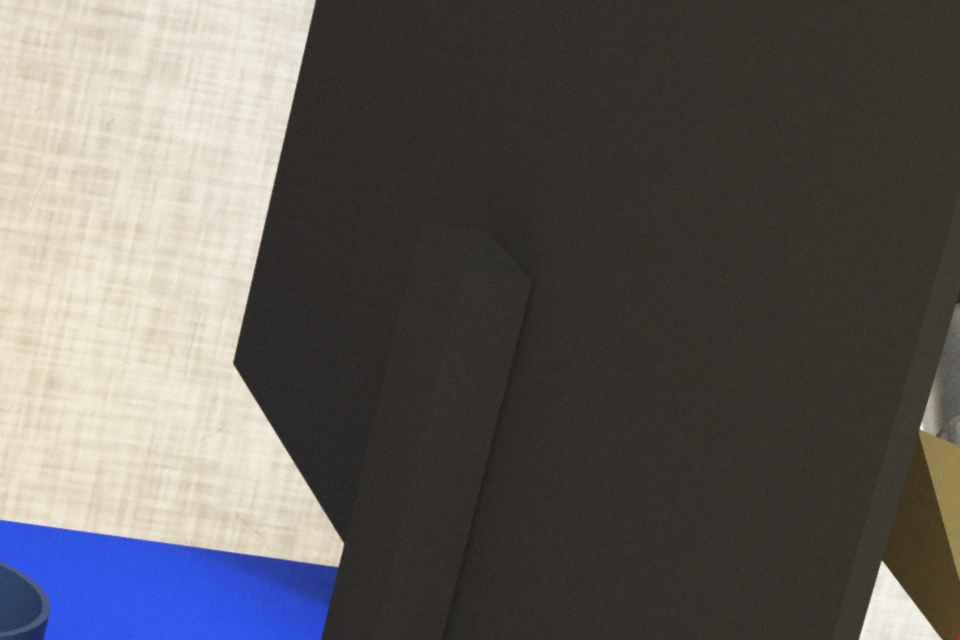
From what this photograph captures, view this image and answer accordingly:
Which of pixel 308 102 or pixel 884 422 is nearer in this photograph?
pixel 884 422

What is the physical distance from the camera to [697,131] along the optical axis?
107.1cm

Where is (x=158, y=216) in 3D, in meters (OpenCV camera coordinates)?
(-0.176, -0.057, 1.888)

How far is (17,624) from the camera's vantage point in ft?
4.321

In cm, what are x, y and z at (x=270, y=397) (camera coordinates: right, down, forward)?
(-8.9, 3.3, 146.7)

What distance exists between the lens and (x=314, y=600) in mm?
1627

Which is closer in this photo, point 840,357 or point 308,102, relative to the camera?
point 840,357

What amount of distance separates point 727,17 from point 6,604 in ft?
1.373

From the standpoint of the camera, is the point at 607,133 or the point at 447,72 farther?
the point at 447,72

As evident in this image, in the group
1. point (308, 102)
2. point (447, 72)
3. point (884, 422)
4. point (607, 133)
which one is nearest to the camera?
point (884, 422)

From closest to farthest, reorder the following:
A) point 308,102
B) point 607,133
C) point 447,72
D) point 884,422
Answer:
point 884,422 < point 607,133 < point 447,72 < point 308,102

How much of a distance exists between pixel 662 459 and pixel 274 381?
428 millimetres

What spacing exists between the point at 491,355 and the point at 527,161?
0.072 metres

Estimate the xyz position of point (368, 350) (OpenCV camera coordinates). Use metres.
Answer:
(-0.044, 0.012, 1.350)

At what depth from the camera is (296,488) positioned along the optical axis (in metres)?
1.959

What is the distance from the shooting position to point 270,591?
5.331 ft

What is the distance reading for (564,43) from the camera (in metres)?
1.191

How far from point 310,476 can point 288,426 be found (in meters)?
0.044

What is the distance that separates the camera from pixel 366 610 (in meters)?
1.227

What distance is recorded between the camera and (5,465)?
191.6 cm

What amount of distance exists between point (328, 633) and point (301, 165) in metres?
0.274

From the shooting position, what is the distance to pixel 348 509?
1.347 meters

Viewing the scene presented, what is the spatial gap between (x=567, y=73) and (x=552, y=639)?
0.648 ft
